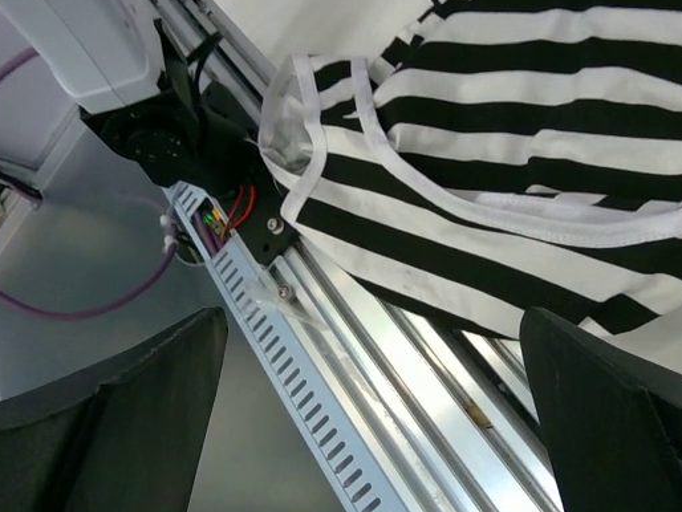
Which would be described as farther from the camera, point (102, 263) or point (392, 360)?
point (102, 263)

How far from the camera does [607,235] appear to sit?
0.244 m

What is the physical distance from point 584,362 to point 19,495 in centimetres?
9.6

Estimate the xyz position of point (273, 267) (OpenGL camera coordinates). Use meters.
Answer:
(-0.054, -0.009, -0.430)

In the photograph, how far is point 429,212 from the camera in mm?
325

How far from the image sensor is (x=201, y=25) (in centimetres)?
58.6

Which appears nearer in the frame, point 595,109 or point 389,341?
point 595,109

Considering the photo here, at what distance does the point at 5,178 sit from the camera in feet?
2.176

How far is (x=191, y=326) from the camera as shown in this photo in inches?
5.10

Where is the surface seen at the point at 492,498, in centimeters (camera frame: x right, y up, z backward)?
(8.8, -14.1, -29.6)

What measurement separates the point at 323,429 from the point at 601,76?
29.0cm

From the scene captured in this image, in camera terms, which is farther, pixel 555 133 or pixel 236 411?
pixel 236 411

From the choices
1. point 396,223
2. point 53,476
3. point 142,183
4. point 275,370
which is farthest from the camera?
point 142,183

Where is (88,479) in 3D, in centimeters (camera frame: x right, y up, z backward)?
(-3.9, -3.4, -8.2)

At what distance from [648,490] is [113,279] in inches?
21.83

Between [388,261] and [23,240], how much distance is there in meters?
0.555

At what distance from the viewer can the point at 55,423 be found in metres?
0.076

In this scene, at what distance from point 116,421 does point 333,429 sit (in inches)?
11.49

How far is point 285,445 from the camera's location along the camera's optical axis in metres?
0.387

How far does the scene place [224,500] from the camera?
41.0cm

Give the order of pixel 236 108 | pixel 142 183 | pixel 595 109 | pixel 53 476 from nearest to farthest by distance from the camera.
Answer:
pixel 53 476
pixel 595 109
pixel 236 108
pixel 142 183

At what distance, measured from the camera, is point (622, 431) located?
8.6cm

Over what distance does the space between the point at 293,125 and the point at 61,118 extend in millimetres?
424
